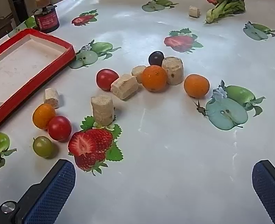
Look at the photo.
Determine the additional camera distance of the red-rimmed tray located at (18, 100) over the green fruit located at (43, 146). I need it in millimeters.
62 millimetres
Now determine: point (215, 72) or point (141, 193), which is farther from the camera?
point (215, 72)
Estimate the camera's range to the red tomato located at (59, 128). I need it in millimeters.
255 millimetres
